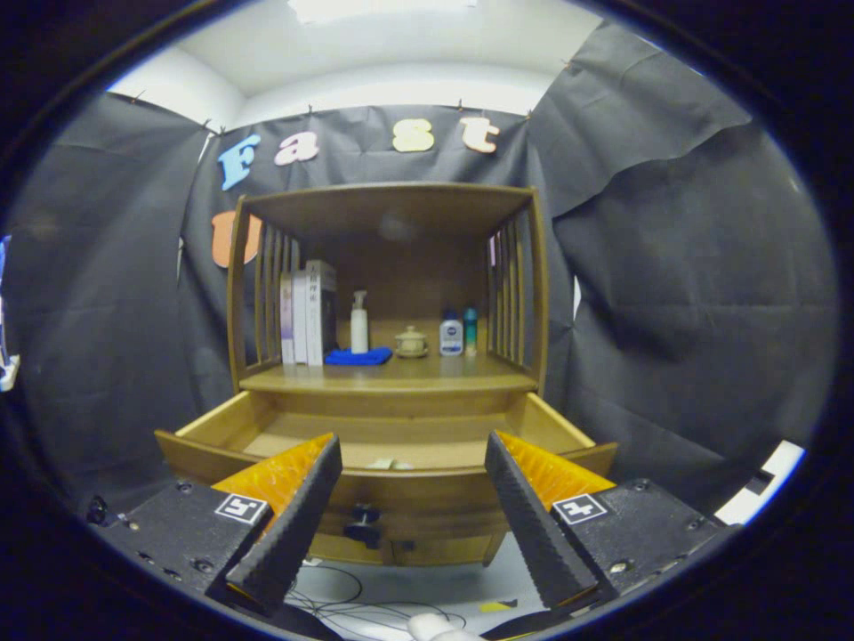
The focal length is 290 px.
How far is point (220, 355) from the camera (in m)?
1.08
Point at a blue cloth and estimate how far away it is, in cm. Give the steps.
Location: (342, 357)
Edge pixels: (324, 359), (391, 355)
Size in the image = √((391 - 324)² + (359 - 355)²) = 67 px
Real size ≈ 16.0 cm
Depth = focal length · real size / size in the image = 290 · 16.0 / 67 = 69.3 cm
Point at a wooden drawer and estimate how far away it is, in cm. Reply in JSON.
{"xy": [424, 430], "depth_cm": 51.3}
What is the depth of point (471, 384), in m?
0.48
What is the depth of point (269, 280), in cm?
60.0
